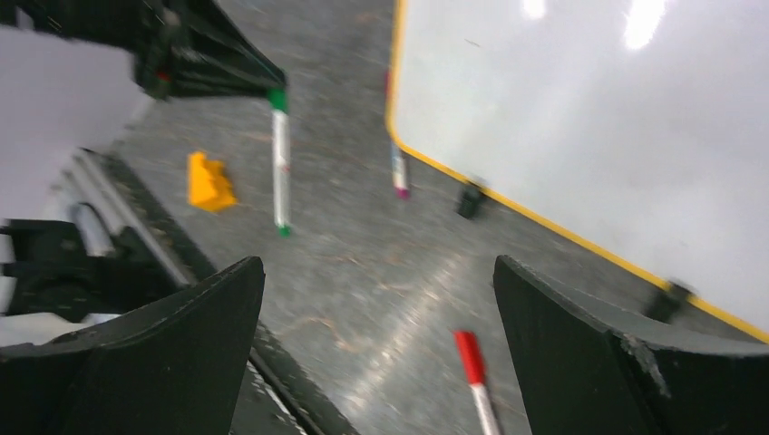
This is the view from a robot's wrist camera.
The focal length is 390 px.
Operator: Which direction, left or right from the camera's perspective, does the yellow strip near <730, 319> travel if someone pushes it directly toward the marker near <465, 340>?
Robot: left
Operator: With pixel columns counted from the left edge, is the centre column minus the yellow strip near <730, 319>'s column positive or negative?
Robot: negative
